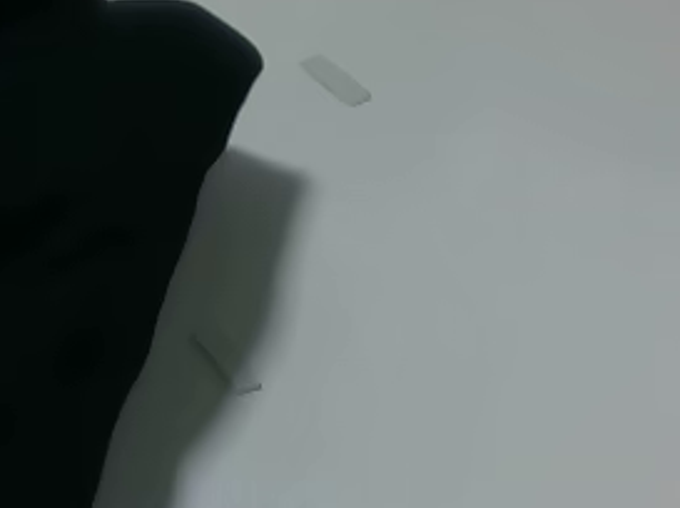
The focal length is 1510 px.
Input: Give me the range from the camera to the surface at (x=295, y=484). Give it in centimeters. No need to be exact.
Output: 46 cm
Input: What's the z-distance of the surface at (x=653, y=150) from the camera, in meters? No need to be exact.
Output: 0.59 m
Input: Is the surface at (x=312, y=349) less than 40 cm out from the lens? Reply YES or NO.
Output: NO
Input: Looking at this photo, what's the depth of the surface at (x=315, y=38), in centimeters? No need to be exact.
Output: 61 cm
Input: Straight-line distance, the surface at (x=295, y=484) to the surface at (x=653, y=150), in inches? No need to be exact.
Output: 9 in
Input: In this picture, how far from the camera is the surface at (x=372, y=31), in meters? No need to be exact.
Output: 0.62 m
